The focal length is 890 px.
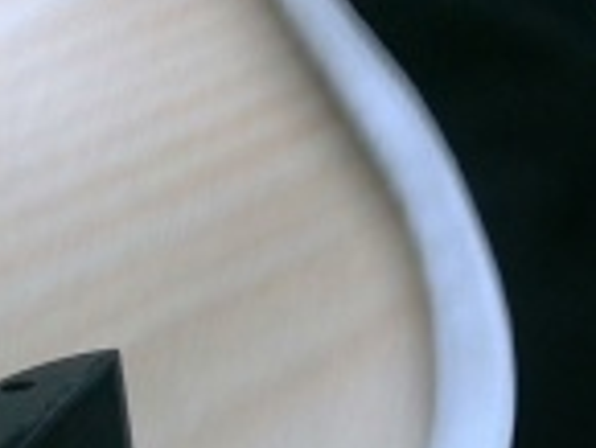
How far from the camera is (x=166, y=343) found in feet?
0.454

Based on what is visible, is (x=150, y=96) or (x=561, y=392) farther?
(x=150, y=96)

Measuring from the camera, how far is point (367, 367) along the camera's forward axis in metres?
0.134

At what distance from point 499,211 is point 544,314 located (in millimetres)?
19

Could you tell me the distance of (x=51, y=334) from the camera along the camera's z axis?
5.52 inches

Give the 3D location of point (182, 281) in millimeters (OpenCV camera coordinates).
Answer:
(-17, 9, 145)

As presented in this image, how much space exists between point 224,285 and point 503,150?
51 millimetres

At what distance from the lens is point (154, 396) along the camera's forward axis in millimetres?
134

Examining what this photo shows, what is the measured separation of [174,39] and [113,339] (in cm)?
6.3

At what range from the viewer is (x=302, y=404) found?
13.1cm

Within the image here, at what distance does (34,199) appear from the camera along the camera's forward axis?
0.155 metres

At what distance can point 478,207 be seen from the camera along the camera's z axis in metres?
0.144

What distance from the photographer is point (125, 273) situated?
5.76 inches

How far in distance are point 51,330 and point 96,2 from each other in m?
0.071

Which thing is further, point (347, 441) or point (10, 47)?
point (10, 47)

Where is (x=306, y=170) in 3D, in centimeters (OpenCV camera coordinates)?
(0.2, -0.9, 15.6)

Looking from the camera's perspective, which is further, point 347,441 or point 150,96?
point 150,96

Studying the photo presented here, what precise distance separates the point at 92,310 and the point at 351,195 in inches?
1.77

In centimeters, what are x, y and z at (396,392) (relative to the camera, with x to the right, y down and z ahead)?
(1.5, 2.5, 13.1)

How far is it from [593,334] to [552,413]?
15 mm

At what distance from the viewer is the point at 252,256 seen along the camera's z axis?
147 mm
